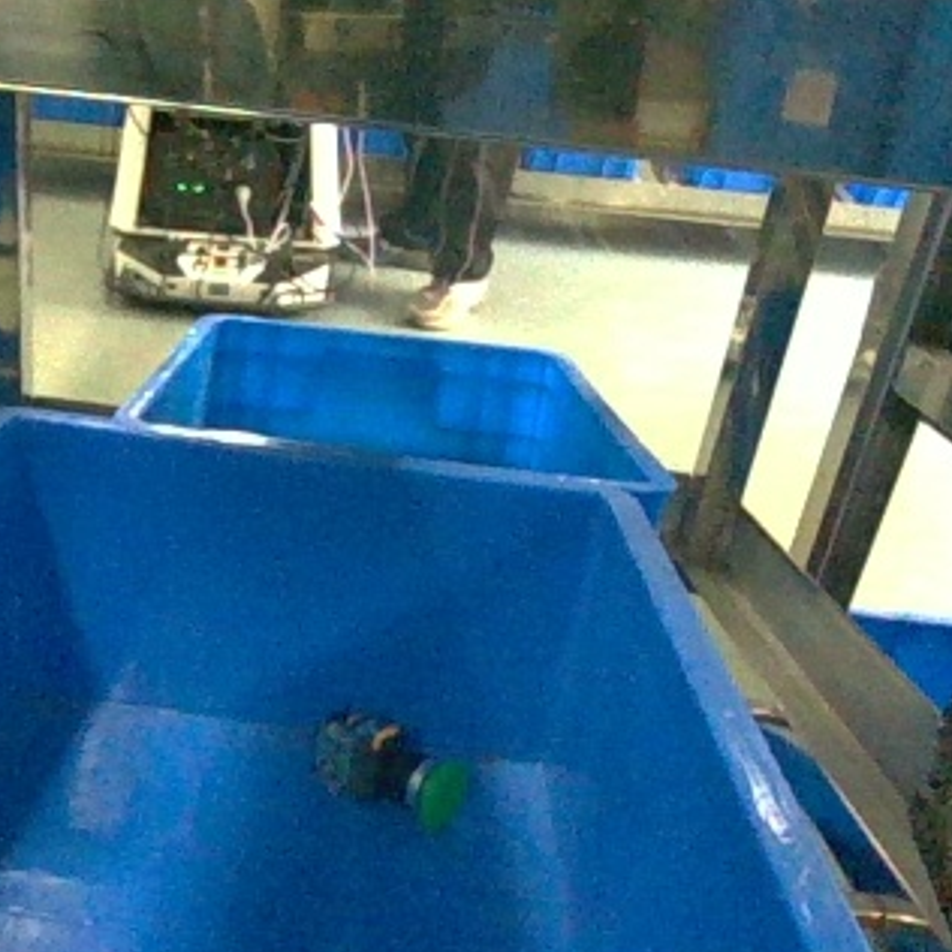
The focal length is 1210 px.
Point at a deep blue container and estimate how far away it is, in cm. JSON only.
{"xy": [492, 405], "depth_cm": 110.1}
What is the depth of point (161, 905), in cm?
54.8
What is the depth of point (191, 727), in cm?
68.4
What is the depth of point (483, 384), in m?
1.095
